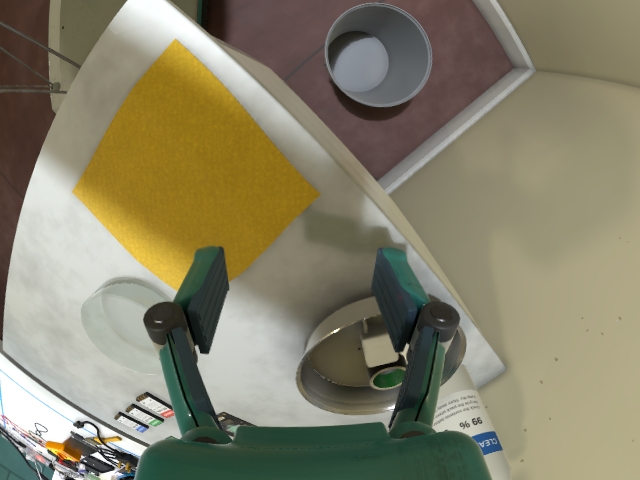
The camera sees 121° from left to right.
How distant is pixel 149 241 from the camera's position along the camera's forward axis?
0.668 ft

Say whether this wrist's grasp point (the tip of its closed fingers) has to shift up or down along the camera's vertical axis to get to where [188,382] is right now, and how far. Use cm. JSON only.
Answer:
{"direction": "down", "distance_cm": 2.1}

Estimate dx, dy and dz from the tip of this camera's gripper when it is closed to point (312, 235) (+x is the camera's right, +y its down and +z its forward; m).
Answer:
(0.003, -0.021, 0.078)

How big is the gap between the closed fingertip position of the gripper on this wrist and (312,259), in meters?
0.088

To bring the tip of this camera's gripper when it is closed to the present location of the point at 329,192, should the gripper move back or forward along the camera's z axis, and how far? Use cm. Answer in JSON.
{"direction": "forward", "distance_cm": 6.3}

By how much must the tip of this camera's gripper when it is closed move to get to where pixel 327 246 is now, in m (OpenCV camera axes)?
(0.014, -0.013, 0.083)

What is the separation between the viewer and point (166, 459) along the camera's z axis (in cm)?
4.0

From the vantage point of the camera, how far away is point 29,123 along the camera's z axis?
72.7 centimetres

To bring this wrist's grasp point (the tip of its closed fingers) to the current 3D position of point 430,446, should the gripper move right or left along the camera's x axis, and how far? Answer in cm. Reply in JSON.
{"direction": "right", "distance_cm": 3.0}

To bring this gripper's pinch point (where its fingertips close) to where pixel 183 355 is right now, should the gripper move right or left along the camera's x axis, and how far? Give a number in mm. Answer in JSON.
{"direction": "left", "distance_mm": 32}

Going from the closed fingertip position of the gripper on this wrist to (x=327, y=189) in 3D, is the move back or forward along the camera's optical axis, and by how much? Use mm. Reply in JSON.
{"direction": "forward", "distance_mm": 62}

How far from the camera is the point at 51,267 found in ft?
0.683

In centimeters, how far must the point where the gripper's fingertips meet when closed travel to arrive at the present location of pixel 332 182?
8.3

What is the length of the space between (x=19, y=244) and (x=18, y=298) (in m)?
0.092

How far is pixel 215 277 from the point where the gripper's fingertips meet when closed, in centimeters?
3.8

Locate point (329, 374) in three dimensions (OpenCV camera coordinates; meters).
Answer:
(0.009, 0.131, 0.277)

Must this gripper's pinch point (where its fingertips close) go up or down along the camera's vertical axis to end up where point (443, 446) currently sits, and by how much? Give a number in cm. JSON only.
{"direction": "down", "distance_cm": 2.2}

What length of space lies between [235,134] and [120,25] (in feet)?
0.366

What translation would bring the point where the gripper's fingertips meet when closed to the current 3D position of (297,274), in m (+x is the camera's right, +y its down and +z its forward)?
(-0.009, 0.008, 0.093)

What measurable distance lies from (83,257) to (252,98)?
0.196 m
